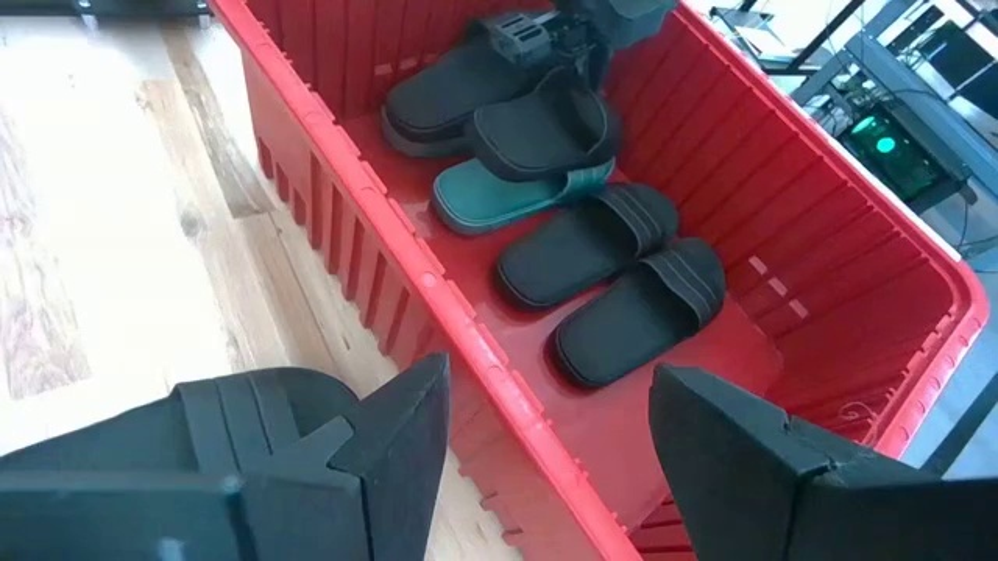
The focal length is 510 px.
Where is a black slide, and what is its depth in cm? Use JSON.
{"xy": [660, 304], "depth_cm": 53.4}
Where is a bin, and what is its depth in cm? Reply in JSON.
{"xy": [839, 335], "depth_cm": 51.5}
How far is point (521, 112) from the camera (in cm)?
51.0
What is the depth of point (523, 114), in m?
0.509
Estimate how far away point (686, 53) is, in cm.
53.7
